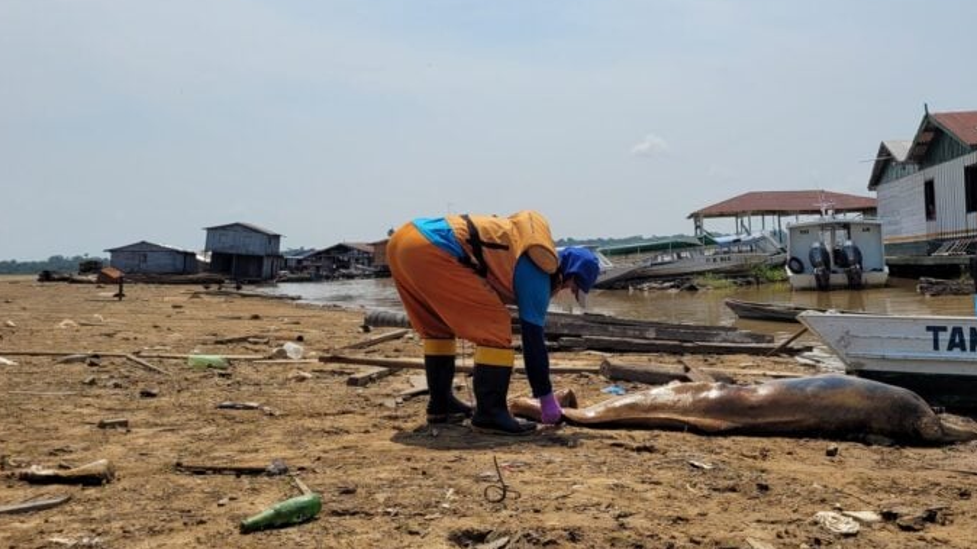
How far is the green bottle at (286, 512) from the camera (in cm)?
378.3
